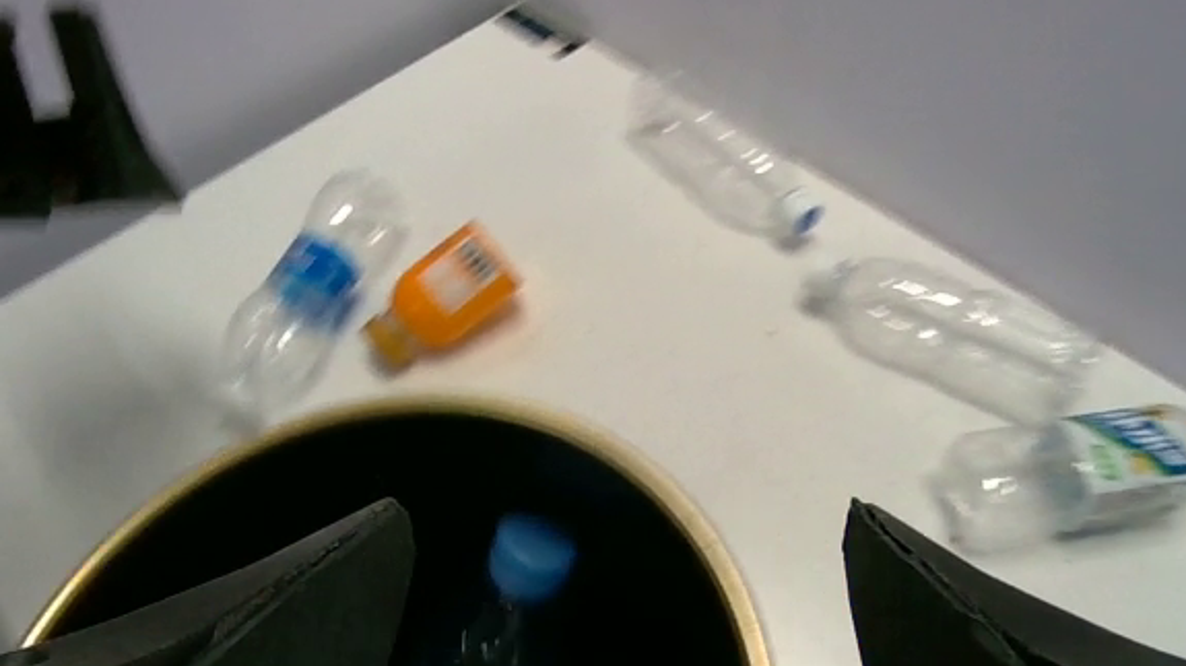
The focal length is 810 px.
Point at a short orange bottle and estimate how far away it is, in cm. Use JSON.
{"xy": [460, 285], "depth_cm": 59.0}
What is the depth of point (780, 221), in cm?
66.0
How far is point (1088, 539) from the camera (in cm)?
53.2
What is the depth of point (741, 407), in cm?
59.6
